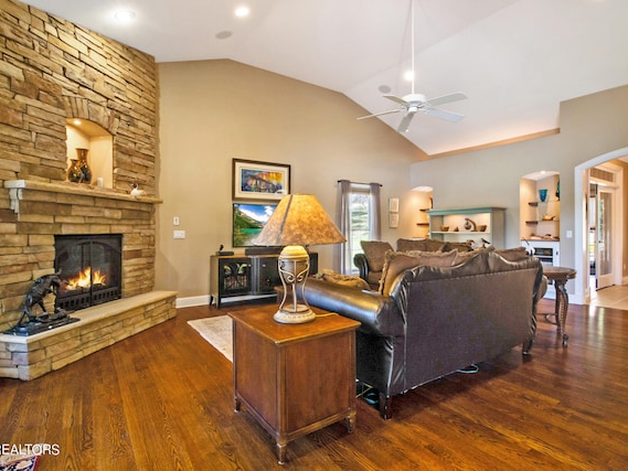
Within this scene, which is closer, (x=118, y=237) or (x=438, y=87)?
(x=118, y=237)

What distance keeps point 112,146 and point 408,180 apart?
656 centimetres

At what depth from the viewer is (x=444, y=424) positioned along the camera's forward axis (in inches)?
87.0

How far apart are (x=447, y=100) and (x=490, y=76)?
8.13 feet

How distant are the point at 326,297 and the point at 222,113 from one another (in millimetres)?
4413

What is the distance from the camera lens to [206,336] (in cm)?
400

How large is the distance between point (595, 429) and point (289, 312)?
202 cm

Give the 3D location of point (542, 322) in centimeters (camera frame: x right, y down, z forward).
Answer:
(302, 115, 459)

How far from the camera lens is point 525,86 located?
19.2ft

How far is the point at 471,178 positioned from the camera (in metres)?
7.48

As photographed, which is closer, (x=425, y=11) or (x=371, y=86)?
(x=425, y=11)

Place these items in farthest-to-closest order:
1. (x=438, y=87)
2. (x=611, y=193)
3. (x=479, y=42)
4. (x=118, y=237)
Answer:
(x=611, y=193)
(x=438, y=87)
(x=479, y=42)
(x=118, y=237)

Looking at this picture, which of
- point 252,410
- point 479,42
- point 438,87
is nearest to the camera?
point 252,410

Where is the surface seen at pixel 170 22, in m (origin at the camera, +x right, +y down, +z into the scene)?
(-1.69, -2.51, 4.08)

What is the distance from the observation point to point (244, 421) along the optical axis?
2.26 metres

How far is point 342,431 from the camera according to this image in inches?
83.8

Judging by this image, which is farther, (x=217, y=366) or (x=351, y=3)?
(x=351, y=3)

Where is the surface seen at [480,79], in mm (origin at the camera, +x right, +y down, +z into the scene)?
(2889, -2699, 6020)

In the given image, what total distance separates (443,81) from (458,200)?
8.70ft

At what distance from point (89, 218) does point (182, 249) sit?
1735 millimetres

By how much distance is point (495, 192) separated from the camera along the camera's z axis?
7088 mm

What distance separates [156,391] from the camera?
2676mm

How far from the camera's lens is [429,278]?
2351mm
